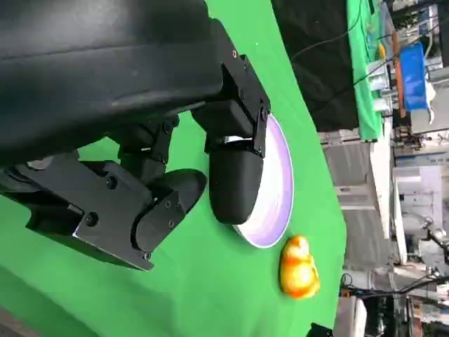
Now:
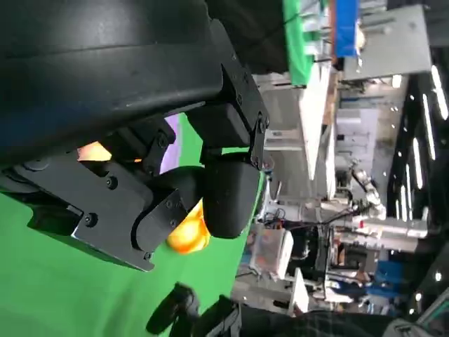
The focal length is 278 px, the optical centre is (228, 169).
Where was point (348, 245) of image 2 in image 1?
[433, 323]
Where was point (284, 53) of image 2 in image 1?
[353, 111]
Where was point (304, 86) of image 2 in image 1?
[375, 140]
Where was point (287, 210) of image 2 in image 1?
[355, 275]
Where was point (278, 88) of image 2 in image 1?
[347, 144]
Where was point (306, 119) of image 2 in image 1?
[377, 173]
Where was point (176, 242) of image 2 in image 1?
[291, 284]
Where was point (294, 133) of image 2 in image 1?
[364, 189]
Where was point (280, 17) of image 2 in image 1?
[349, 80]
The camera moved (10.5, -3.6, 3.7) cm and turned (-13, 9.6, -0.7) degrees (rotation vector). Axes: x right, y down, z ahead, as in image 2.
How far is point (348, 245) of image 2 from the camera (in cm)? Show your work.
Match in image 1: (433, 323)
Lens distortion: small
Corrected for the turn = (433, 323) rotated by (13, -9.6, 0.7) degrees = (354, 240)
Disparity in x = 354 - 348 = 6 px, too small to triangulate
Depth by eye ≈ 342.2 cm
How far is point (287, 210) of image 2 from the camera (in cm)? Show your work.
Match in image 1: (355, 275)
Lens distortion: small
Corrected for the turn = (355, 275) rotated by (13, -9.6, 0.7) degrees = (296, 205)
Disparity in x = 296 - 287 = 9 px, too small to triangulate
Depth by eye ≈ 297.1 cm
